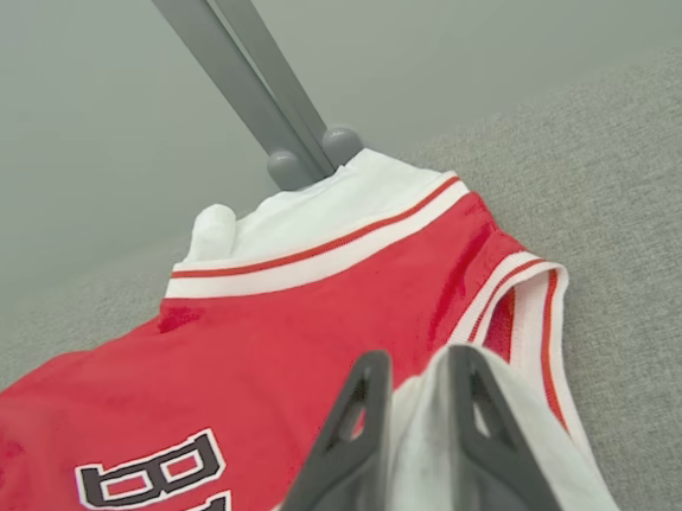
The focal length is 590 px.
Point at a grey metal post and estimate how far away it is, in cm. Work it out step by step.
Position in the image: (209, 12)
Endpoints: (185, 46), (250, 0)
Size in the image = √((250 - 185)² + (46 - 0)²) = 80 px
Physical size ≈ 7.6 cm
Distance from the camera = focal length × physical size / size in the image = 590 × 7.6 / 80 = 56.0 cm
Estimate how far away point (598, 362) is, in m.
0.195
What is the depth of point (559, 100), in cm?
29.5
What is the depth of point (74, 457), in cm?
26.0
